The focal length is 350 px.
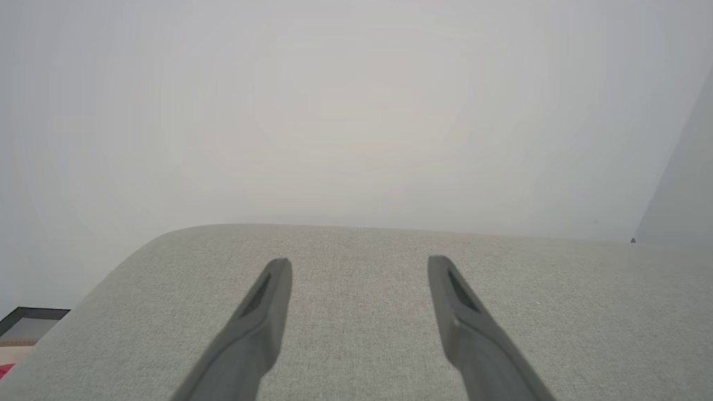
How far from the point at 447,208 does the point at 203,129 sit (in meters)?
0.48

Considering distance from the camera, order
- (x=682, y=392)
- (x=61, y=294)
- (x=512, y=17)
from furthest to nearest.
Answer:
1. (x=61, y=294)
2. (x=512, y=17)
3. (x=682, y=392)

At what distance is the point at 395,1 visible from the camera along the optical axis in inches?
20.96

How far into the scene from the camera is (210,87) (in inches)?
23.22

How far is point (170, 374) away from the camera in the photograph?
25.4cm

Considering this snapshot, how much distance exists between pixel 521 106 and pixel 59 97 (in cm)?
80.7

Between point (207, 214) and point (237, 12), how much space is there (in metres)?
0.37

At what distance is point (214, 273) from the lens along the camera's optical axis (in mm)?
376

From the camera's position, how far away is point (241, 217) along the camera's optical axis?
0.69m

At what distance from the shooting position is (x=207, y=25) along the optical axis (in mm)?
549

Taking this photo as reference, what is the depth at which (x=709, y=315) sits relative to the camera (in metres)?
0.32

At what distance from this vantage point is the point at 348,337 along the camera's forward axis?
0.932 feet

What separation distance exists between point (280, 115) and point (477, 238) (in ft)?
1.26

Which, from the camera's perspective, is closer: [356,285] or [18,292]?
[356,285]

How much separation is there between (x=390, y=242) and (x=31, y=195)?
73.0 cm

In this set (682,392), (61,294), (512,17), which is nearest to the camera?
(682,392)

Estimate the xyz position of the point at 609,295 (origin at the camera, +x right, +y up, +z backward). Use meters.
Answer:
(0.261, -0.098, -0.342)

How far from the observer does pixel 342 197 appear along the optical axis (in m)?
0.67

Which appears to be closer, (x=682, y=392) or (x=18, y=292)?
(x=682, y=392)

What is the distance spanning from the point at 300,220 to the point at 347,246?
0.28 metres

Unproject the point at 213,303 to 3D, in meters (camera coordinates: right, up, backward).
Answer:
(-0.136, -0.098, -0.327)

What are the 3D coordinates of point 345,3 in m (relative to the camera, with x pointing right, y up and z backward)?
(-0.016, 0.304, -0.534)

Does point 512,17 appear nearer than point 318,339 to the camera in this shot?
No
